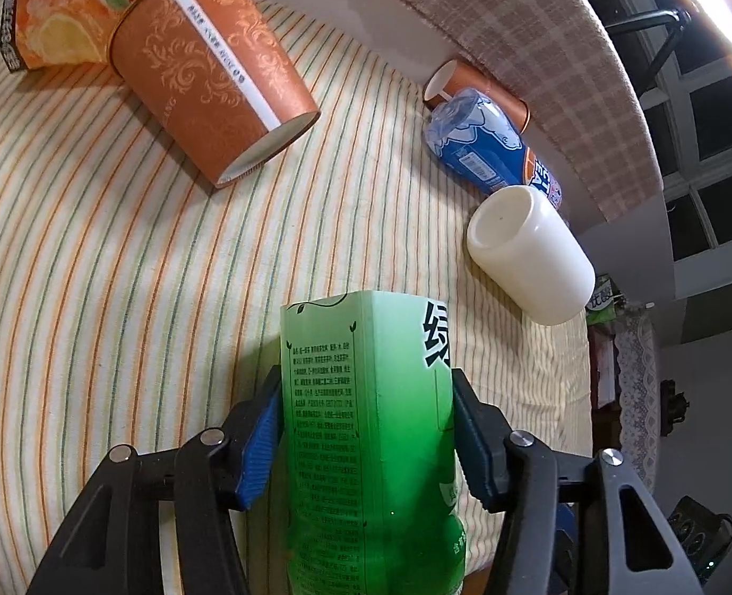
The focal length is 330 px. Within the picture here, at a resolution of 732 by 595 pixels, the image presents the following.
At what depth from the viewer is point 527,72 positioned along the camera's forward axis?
0.748 feet

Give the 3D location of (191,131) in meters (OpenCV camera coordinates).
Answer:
(-0.062, -0.059, 0.094)

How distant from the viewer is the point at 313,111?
10.6cm

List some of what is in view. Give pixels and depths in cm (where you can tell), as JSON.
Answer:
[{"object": "orange snack bag", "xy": [55, 25]}, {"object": "orange patterned cup", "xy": [214, 84], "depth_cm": 8.3}, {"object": "orange can", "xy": [450, 81], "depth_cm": 22.5}, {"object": "blue packet", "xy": [487, 150], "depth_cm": 20.6}, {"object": "green cup", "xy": [373, 450], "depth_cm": 8.2}]

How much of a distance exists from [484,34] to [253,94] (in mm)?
239

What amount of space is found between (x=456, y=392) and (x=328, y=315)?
48 mm

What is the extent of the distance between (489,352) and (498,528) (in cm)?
14.0

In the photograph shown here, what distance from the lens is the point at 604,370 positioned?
71.6cm

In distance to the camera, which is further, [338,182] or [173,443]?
[338,182]

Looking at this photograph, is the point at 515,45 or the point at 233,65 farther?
the point at 515,45

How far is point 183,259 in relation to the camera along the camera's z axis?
0.11 meters

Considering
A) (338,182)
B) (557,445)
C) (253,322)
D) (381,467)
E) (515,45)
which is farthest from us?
(557,445)

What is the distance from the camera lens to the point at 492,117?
0.636ft

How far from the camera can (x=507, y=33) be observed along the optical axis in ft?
0.63

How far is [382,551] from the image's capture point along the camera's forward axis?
0.237 ft

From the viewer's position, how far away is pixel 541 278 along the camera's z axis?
0.20m

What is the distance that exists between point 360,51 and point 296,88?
185mm

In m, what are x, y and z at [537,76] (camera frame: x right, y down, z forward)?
(0.167, -0.213, 0.230)
